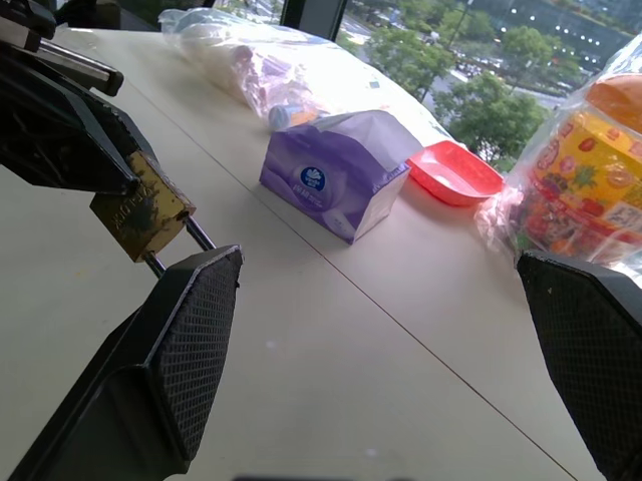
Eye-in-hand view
Is the point at 321,139 more distant from the camera than 20 cm? Reply YES or NO.
YES.

camera to the point at 625,83 distance pls
~34.4 cm.

Find the padlock and give the pixel.
140,215

